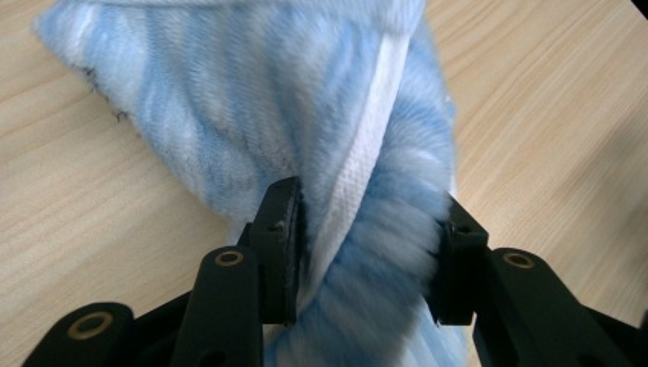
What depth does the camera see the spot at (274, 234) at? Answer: approximately 7.3 cm
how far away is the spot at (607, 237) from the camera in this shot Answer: approximately 20.5 cm
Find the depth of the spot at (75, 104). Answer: approximately 14.9 cm
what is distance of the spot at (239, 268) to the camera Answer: approximately 6.6 cm
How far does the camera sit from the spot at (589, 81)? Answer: approximately 23.0 cm
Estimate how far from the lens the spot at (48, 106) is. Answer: approximately 14.6 cm
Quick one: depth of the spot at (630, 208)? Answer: approximately 21.5 cm
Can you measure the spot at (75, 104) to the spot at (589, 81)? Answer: approximately 31.2 cm
